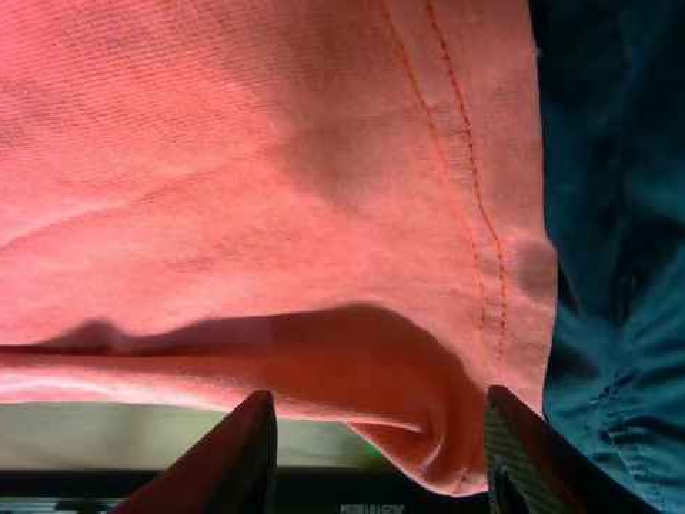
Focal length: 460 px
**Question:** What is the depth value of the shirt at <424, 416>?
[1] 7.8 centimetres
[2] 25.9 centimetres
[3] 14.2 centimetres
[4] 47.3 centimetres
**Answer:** [3] 14.2 centimetres

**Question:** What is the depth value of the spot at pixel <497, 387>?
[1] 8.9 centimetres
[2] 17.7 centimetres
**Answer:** [1] 8.9 centimetres

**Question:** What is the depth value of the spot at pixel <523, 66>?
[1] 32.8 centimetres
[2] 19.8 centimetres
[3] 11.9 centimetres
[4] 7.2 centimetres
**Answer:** [4] 7.2 centimetres

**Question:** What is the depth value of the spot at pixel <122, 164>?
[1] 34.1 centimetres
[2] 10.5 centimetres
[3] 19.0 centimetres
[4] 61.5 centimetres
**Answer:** [2] 10.5 centimetres

